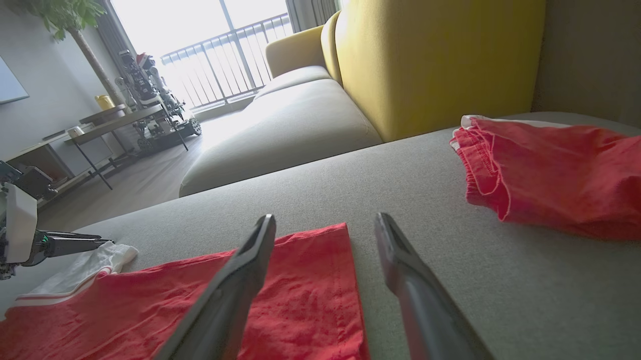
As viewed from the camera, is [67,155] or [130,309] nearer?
[130,309]

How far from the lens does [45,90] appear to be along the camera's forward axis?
2288mm

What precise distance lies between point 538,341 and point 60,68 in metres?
3.902

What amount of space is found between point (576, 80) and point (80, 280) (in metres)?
0.814

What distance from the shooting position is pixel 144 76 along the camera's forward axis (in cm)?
238.8

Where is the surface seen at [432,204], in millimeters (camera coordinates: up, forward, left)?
(-25, 248, -114)

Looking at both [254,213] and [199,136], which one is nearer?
[254,213]

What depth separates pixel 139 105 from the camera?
8.009ft

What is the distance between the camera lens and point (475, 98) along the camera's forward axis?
49.2cm

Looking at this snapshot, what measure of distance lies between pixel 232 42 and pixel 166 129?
1.477 m

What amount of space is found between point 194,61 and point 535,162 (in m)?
3.959

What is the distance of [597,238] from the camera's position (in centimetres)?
17.2

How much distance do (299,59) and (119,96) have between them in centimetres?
216.1

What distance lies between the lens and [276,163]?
2.027 ft

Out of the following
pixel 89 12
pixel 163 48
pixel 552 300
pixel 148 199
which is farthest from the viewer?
pixel 163 48

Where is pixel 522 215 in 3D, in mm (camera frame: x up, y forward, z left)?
(-26, 177, -148)

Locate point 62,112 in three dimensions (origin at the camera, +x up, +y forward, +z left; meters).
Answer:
(0.683, 2.390, 2.598)

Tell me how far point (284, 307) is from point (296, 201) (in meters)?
0.147

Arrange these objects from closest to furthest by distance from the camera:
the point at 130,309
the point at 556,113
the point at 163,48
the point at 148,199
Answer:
1. the point at 130,309
2. the point at 556,113
3. the point at 148,199
4. the point at 163,48

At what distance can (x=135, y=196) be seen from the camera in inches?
65.87

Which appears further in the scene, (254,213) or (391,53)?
(391,53)

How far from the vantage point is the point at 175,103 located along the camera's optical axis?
2.545 m

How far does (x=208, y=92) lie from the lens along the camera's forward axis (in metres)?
3.483
